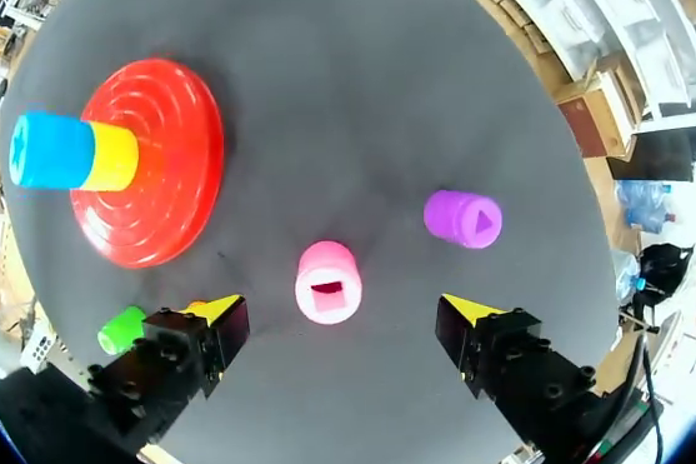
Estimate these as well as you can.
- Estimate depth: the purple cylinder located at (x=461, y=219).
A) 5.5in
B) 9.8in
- A
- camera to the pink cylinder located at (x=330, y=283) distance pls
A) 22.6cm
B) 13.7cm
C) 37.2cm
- B
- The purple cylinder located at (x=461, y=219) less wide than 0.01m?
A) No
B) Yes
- A
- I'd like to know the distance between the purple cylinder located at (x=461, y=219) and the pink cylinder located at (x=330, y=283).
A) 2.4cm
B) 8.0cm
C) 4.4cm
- B
